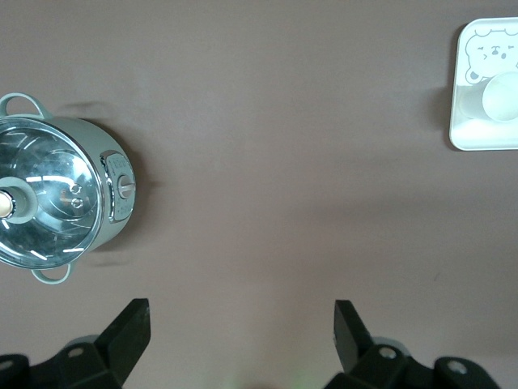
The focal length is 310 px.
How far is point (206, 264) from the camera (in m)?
0.644
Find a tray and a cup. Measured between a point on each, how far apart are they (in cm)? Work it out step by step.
Tray: at (473, 130), depth ≈ 56.4 cm
Cup: at (502, 96), depth ≈ 52.5 cm
Difference in the image plane ≈ 5.3 cm
Depth difference = 56.4 - 52.5 = 3.9 cm
Straight-line distance = √(difference in the image plane² + depth difference²) = √(5.3² + 3.9²) = 6.6 cm
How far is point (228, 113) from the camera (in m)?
0.581
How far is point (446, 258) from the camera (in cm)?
62.6
